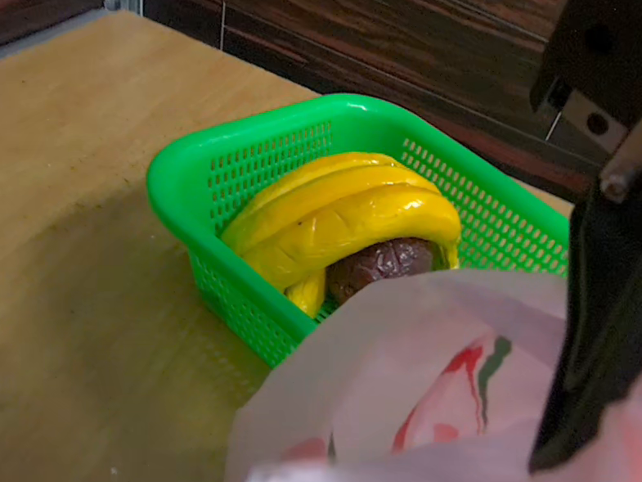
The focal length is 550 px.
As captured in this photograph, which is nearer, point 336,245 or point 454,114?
point 336,245

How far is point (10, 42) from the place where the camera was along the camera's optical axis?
66.3cm

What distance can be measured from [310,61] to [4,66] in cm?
33.4

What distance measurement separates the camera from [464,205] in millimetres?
479

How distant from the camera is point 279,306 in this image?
0.307 m

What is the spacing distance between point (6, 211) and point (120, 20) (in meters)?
0.342

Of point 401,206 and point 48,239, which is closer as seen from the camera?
point 401,206

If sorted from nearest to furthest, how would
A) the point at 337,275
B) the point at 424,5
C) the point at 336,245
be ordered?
the point at 336,245 → the point at 337,275 → the point at 424,5

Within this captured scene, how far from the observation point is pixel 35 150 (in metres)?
0.519

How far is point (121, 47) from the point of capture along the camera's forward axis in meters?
0.677

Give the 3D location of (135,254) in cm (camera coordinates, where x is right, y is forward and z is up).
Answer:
(-13.6, 45.2, -1.1)

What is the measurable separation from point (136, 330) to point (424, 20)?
1.555 feet

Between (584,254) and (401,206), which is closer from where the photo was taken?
(584,254)

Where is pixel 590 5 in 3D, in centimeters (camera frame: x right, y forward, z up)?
(5.8, 11.1, 4.7)

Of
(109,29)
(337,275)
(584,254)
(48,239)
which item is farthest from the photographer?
(109,29)

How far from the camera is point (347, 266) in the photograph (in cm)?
40.1

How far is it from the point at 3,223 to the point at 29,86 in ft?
0.618

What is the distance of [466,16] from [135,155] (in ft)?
1.291

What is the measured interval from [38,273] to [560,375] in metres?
0.409

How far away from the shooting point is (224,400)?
1.217 feet

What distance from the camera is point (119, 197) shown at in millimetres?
496

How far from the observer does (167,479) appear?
0.329 meters

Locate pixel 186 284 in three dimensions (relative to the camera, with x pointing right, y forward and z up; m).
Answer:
(-0.097, 0.439, -0.032)
